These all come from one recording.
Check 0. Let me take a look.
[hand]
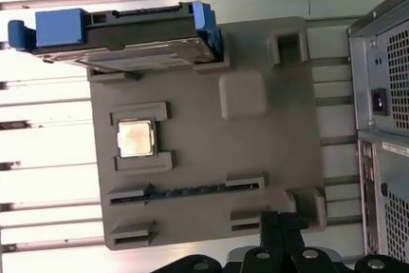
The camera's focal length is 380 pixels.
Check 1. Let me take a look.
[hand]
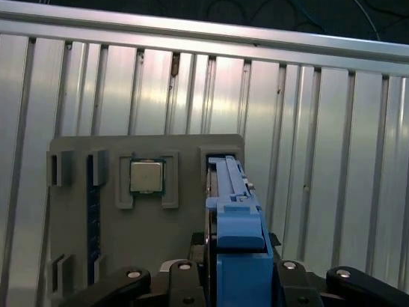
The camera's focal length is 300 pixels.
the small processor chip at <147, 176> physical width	1.3 inches.
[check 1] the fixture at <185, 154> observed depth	12.5 inches.
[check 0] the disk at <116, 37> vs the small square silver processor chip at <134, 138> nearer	The disk.
